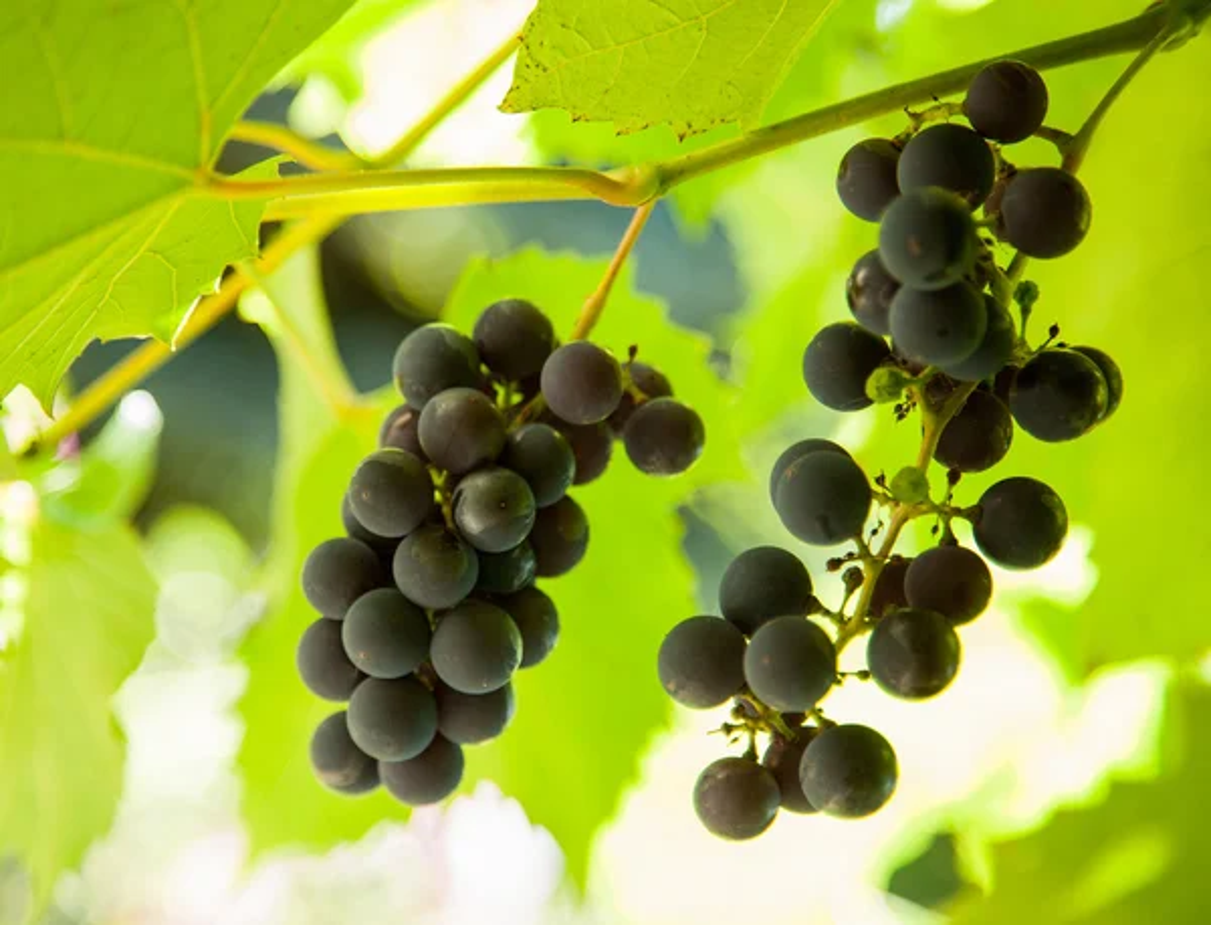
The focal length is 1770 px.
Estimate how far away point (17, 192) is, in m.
0.298
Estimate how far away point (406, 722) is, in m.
0.330
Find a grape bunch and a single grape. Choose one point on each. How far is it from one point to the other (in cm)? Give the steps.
Grape bunch: at (967, 431), depth ≈ 29.1 cm
Single grape: at (927, 239), depth ≈ 25.7 cm
Gap across the image ≈ 3.0 cm
Depth gap = 29.1 − 25.7 = 3.4 cm
Total distance = √(gap across the image² + depth gap²) = √(3.0² + 3.4²) = 4.5 cm
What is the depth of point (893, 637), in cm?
27.7
